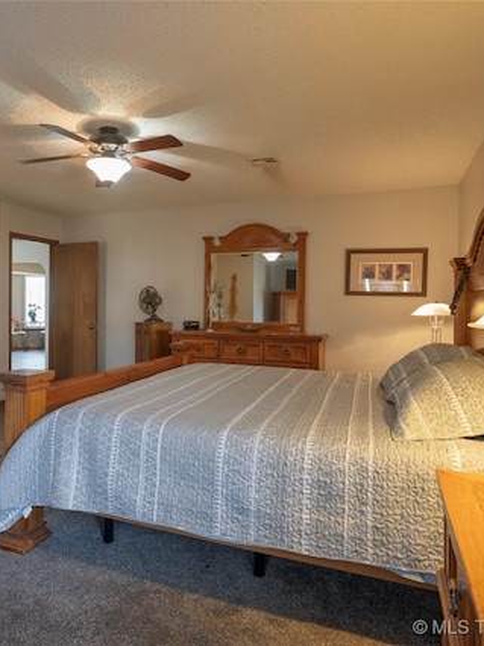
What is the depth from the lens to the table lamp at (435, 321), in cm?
319.8
